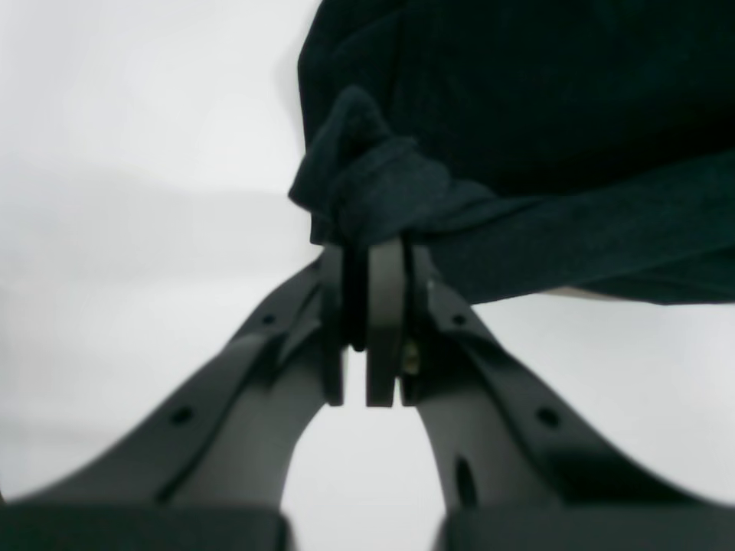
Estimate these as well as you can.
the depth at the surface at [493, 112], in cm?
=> It's about 19.9 centimetres away.
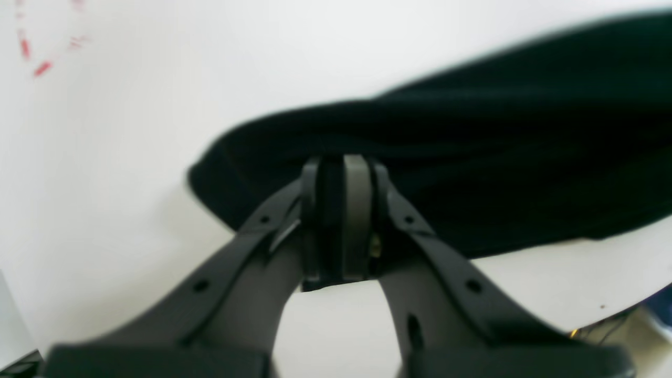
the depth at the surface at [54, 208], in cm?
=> It's about 26.2 centimetres away.
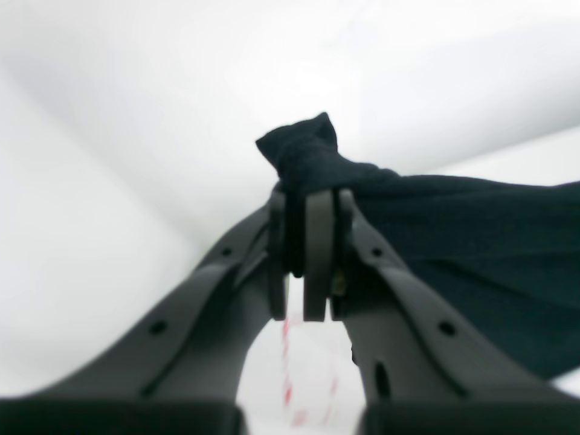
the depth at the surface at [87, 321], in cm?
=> It's about 56.1 centimetres away.
